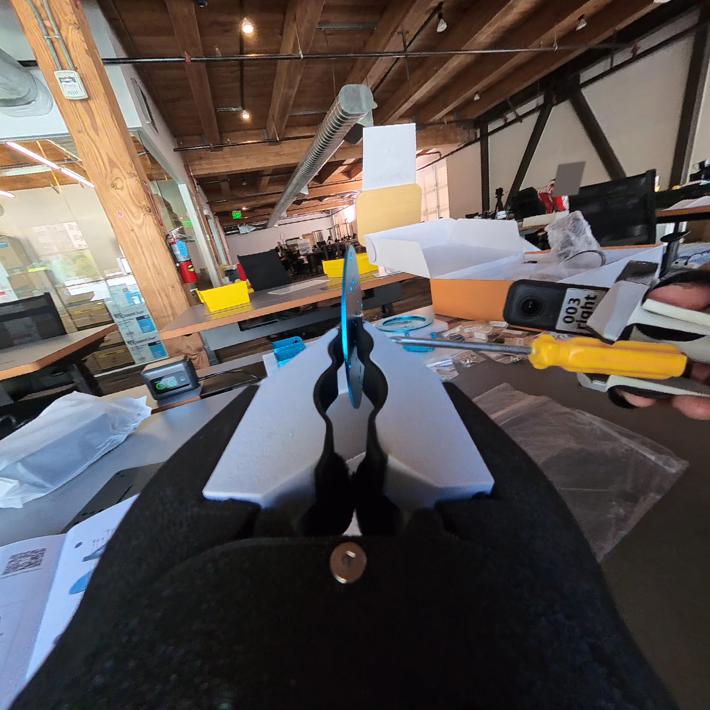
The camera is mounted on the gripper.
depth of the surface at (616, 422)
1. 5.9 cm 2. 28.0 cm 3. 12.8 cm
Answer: 2.
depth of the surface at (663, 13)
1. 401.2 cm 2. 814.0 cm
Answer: 1.
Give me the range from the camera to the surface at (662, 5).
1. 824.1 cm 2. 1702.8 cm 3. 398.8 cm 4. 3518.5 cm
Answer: 3.
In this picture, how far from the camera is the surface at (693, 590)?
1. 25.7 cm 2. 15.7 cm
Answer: 2.
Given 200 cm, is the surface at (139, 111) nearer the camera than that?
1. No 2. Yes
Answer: 1.
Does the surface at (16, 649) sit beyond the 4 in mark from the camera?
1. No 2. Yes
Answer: 2.
